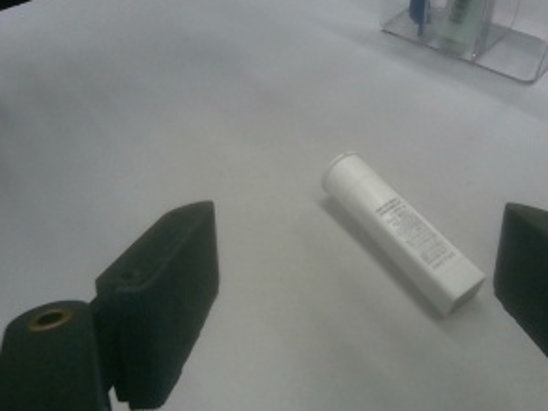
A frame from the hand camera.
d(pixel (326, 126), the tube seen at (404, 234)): 4 in
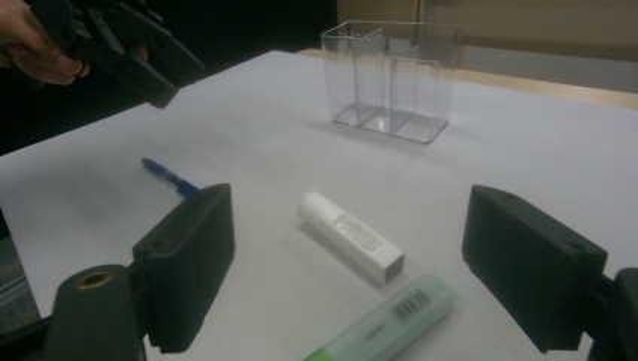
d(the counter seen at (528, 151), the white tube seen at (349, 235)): 8 in
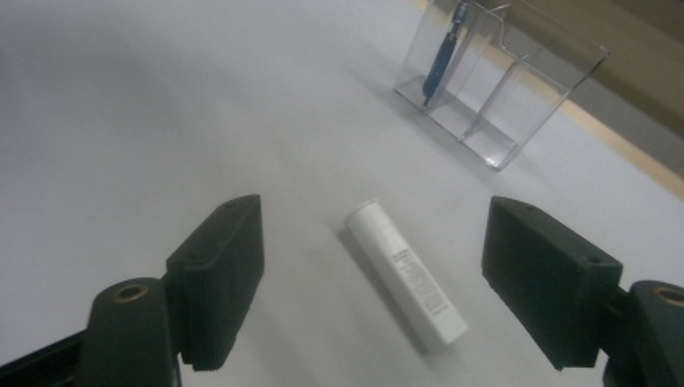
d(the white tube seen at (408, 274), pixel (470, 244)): 3 in
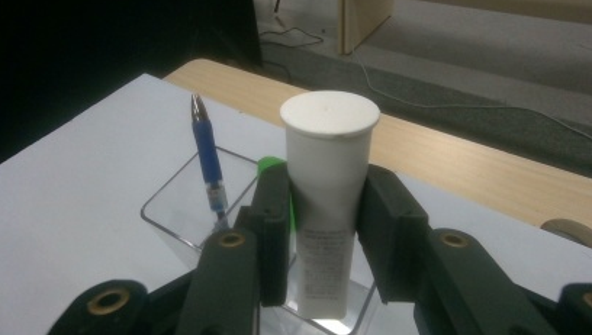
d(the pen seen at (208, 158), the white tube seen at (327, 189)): 5 in
